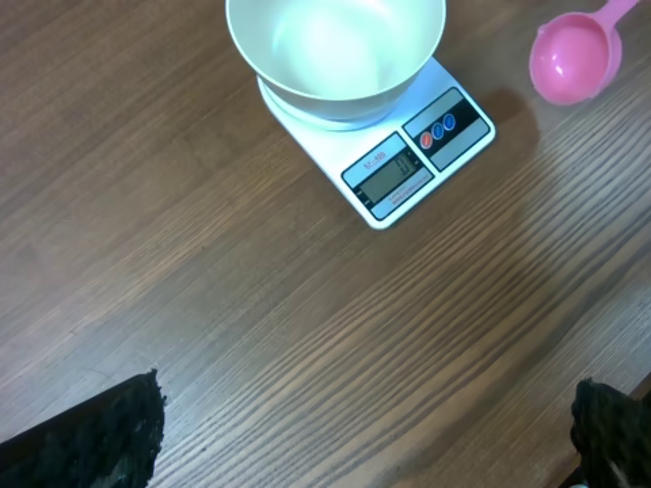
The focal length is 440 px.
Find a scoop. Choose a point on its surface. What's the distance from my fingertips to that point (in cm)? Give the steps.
Where the fingertips would meet: at (373, 401), depth ≈ 9.5 cm
Scoop: at (575, 58), depth ≈ 36.3 cm
Forward = object depth − fingertip depth = 36.3 − 9.5 = 26.8 cm
Right of the fingertips ≈ 16.5 cm
Down from the fingertips ≈ -18.9 cm
Total distance = √(forward² + right² + down²) = √(26.8² + 16.5² + (-18.9)²) = 36.7 cm
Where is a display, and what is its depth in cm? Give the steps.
Pixel: (398, 170)
Opposite edges: (367, 195), (410, 160)
Size in pixels = √((410 − 367)² + (195 − 160)²) = 55 px
Physical size ≈ 5.1 cm
Distance = focal length × physical size / size in pixels = 440 × 5.1 / 55 = 40.8 cm
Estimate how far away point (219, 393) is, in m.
0.368
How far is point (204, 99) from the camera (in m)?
0.421
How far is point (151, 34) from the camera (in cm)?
43.2
